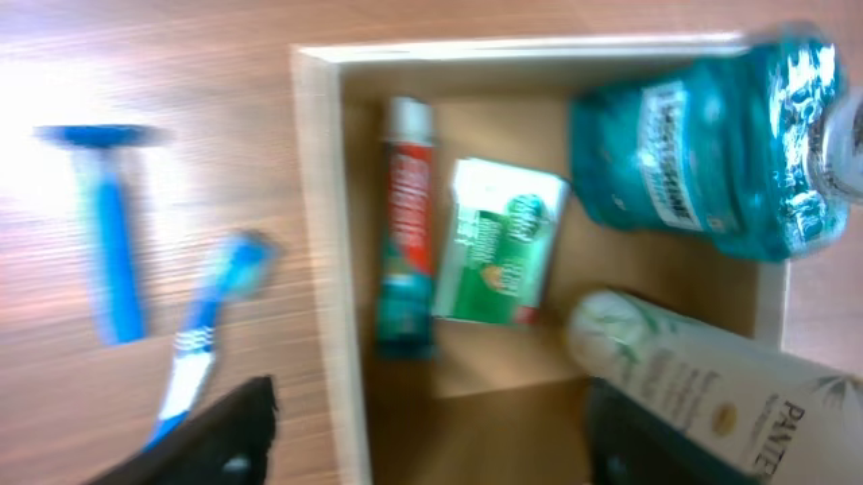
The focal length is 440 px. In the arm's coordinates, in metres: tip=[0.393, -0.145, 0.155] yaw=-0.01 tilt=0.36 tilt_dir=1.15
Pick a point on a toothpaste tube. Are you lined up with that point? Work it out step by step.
Toothpaste tube: pixel (406, 291)
Where the gripper would land: (391, 269)
Offset right in the picture ≈ 0.008 m
Offset up in the picture ≈ -0.012 m
Picture right, in the arm's axes = (cos(yaw), sin(yaw)) = (cos(-0.01), sin(-0.01)) = (1.000, -0.010)
Picture up, in the arm's axes = (-sin(yaw), cos(yaw)) = (0.010, 1.000)
Move = offset right × picture right + offset up × picture up = 0.008 × (1.000, -0.010) + (-0.012) × (0.010, 1.000) = (0.008, -0.012) m
Target = tip + move = (0.393, -0.145) + (0.008, -0.012) = (0.401, -0.157) m
Distance to move = √(0.008² + (-0.012)²) = 0.014 m
Lined up (within 0.02 m)? 0.014 < 0.02, so yes
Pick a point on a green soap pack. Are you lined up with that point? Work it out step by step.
Green soap pack: pixel (507, 197)
Where the gripper would land: (391, 269)
Offset right in the picture ≈ 0.061 m
Offset up in the picture ≈ 0.041 m
Picture right, in the arm's axes = (cos(yaw), sin(yaw)) = (cos(-0.01), sin(-0.01)) = (1.000, -0.010)
Picture up, in the arm's axes = (-sin(yaw), cos(yaw)) = (0.010, 1.000)
Move = offset right × picture right + offset up × picture up = 0.061 × (1.000, -0.010) + 0.041 × (0.010, 1.000) = (0.061, 0.040) m
Target = tip + move = (0.393, -0.145) + (0.061, 0.040) = (0.454, -0.105) m
Distance to move = √(0.061² + 0.040²) = 0.073 m
Lined up (within 0.02 m)? 0.073 ≥ 0.02, so no
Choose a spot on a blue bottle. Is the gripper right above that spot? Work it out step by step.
Blue bottle: pixel (718, 147)
Where the gripper would land: (391, 269)
Offset right in the picture ≈ 0.109 m
Offset up in the picture ≈ 0.061 m
Picture right, in the arm's axes = (cos(yaw), sin(yaw)) = (cos(-0.01), sin(-0.01)) = (1.000, -0.010)
Picture up, in the arm's axes = (-sin(yaw), cos(yaw)) = (0.010, 1.000)
Move = offset right × picture right + offset up × picture up = 0.109 × (1.000, -0.010) + 0.061 × (0.010, 1.000) = (0.110, 0.060) m
Target = tip + move = (0.393, -0.145) + (0.110, 0.060) = (0.503, -0.085) m
Distance to move = √(0.110² + 0.060²) = 0.125 m
Lined up (within 0.02 m)? 0.125 ≥ 0.02, so no
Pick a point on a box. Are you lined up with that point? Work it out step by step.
Box: pixel (465, 418)
Where the gripper would land: (391, 269)
Offset right in the picture ≈ 0.044 m
Offset up in the picture ≈ -0.091 m
Picture right, in the arm's axes = (cos(yaw), sin(yaw)) = (cos(-0.01), sin(-0.01)) = (1.000, -0.010)
Picture up, in the arm's axes = (-sin(yaw), cos(yaw)) = (0.010, 1.000)
Move = offset right × picture right + offset up × picture up = 0.044 × (1.000, -0.010) + (-0.091) × (0.010, 1.000) = (0.043, -0.091) m
Target = tip + move = (0.393, -0.145) + (0.043, -0.091) = (0.436, -0.236) m
Distance to move = √(0.043² + (-0.091)²) = 0.101 m
Lined up (within 0.02 m)? 0.101 ≥ 0.02, so no
